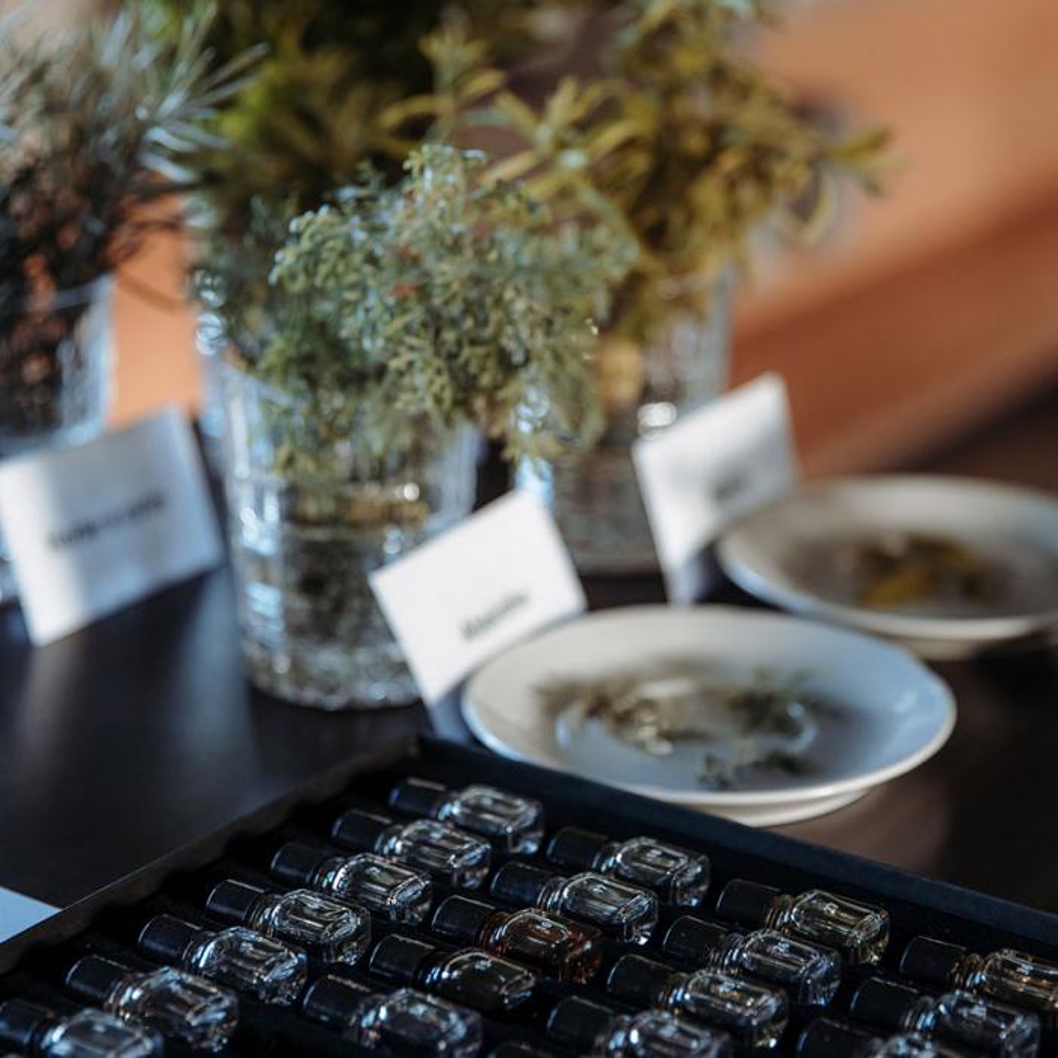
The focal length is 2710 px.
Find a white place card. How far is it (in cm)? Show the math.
Position in the image: (714, 476)
Endpoints: (659, 561), (777, 377)
Apparent span = sqrt((777 - 659)^2 + (561 - 377)^2) = 219 px
Physical span: about 8.5 cm
Depth = focal length * physical span / apparent span = 2710 * 8.5 / 219 = 105.2 cm
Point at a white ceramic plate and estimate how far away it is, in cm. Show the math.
Position in the image: (730, 652)
Endpoints: (467, 688), (952, 720)
Apparent span = sqrt((952 - 467)^2 + (720 - 688)^2) = 486 px
Physical span: about 16.0 cm
Depth = focal length * physical span / apparent span = 2710 * 16.0 / 486 = 89.2 cm
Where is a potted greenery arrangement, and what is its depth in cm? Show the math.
Position in the image: (387, 395)
Endpoints: (256, 680), (482, 159)
Apparent span = sqrt((482 - 256)^2 + (680 - 159)^2) = 568 px
Physical span: about 17.7 cm
Depth = focal length * physical span / apparent span = 2710 * 17.7 / 568 = 84.4 cm
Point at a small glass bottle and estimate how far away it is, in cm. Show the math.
Position in the image: (631, 1033)
Endpoints: (547, 1022), (730, 1046)
Apparent span = sqrt((730 - 547)^2 + (1046 - 1022)^2) = 185 px
Physical span: about 4.6 cm
Depth = focal length * physical span / apparent span = 2710 * 4.6 / 185 = 67.4 cm
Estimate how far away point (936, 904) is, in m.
0.737
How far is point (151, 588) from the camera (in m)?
0.991
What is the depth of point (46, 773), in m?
0.847
